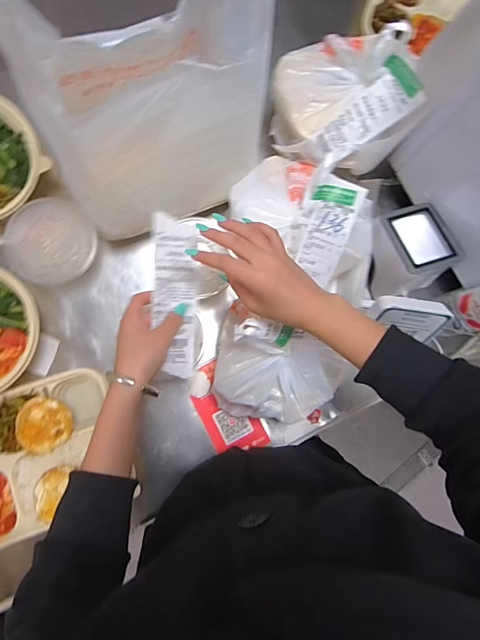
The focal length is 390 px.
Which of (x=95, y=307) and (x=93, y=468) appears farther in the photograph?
(x=95, y=307)

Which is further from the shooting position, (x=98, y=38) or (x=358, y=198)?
(x=358, y=198)

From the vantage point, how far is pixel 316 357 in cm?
51.3

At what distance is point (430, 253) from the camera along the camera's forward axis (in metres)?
0.574

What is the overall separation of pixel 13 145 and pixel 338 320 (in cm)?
48.0

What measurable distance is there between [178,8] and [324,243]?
1.006 feet

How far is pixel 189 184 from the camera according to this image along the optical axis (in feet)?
1.687

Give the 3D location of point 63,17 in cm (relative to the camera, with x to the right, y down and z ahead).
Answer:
(-61.3, -104.9, 135.9)

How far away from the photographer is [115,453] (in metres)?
0.392

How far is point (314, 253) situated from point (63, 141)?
0.315 meters

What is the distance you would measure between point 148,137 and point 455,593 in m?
0.451

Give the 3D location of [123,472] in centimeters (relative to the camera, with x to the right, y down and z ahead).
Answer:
(-11.9, 15.6, 40.1)

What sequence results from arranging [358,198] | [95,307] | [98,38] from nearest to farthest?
1. [98,38]
2. [358,198]
3. [95,307]

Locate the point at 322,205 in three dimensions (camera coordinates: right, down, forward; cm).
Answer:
(10.7, -14.9, 50.9)

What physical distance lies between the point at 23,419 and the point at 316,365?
390mm

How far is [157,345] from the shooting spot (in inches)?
17.02

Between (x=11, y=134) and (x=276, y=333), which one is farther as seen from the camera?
(x=11, y=134)

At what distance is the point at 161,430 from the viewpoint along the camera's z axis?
574 millimetres

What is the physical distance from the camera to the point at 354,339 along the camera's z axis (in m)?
0.399

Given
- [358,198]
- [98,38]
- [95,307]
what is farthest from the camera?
[95,307]

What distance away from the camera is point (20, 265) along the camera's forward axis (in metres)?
0.513

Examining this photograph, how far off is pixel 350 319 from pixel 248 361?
0.160 metres

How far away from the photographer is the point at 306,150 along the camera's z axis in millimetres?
528
